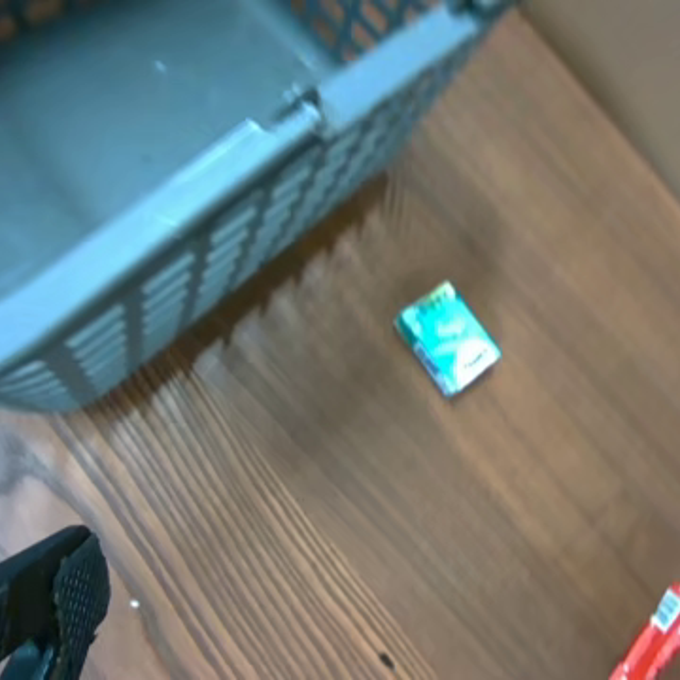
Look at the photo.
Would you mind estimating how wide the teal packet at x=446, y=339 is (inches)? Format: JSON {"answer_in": 2.9}
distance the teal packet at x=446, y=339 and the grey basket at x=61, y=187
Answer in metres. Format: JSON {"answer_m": 0.290}
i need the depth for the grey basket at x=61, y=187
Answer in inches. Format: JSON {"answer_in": 16.4}
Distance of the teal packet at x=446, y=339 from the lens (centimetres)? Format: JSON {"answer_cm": 47.1}
